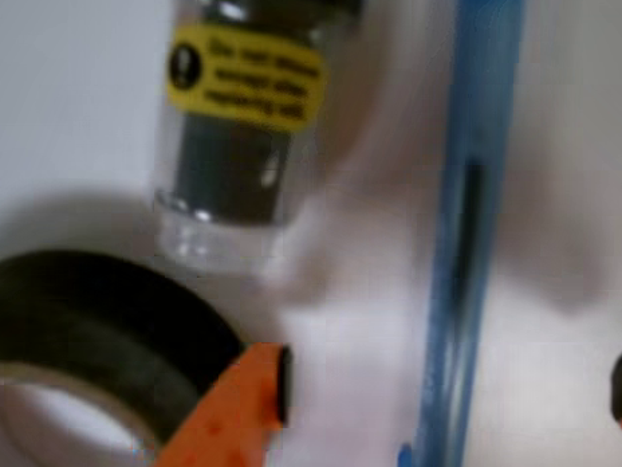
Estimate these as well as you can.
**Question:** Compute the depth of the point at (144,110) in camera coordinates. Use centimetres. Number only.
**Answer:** 6.6

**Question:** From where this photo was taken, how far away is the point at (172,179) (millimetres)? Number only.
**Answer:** 52

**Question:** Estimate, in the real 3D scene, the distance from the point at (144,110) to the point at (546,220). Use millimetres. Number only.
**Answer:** 61

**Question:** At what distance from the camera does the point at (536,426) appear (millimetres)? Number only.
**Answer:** 79

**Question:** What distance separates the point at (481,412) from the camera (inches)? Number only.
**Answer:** 3.1

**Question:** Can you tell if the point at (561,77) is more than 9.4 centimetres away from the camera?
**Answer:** nope

